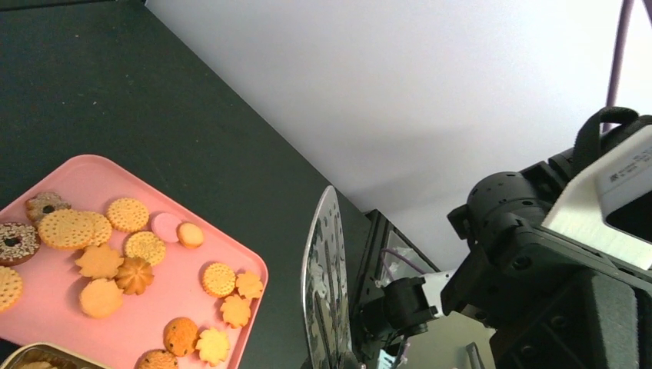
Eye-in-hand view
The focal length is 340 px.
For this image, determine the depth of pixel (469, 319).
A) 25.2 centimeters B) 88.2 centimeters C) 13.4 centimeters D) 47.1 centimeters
B)
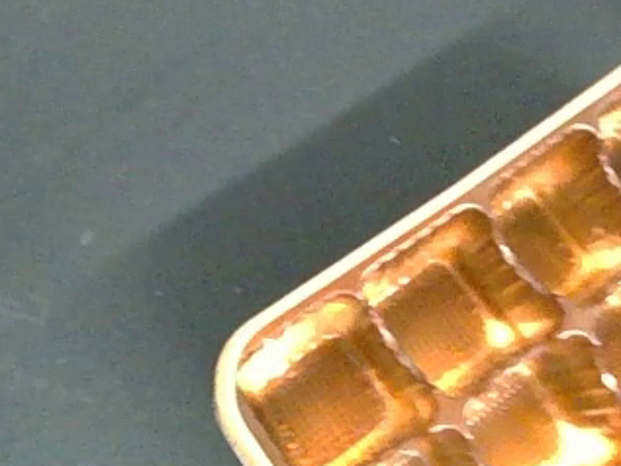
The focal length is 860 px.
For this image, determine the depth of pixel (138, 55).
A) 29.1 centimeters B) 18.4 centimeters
A)
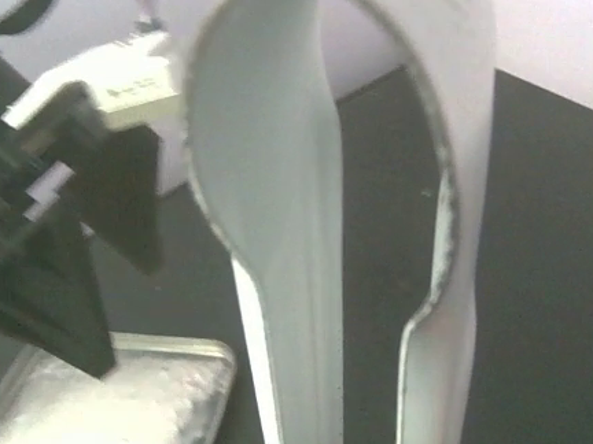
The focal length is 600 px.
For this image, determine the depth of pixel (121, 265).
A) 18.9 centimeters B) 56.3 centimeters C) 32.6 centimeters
B)
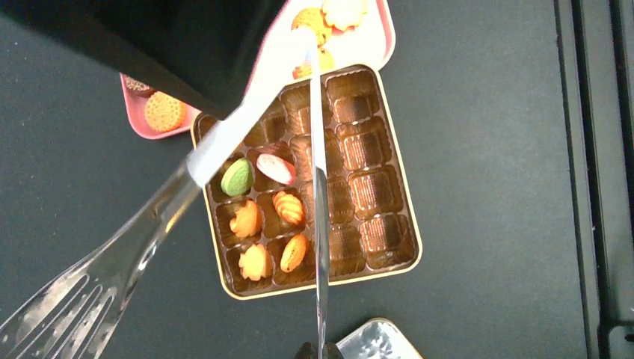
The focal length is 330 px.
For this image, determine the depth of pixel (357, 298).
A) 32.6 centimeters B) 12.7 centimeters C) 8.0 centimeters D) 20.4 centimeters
A)
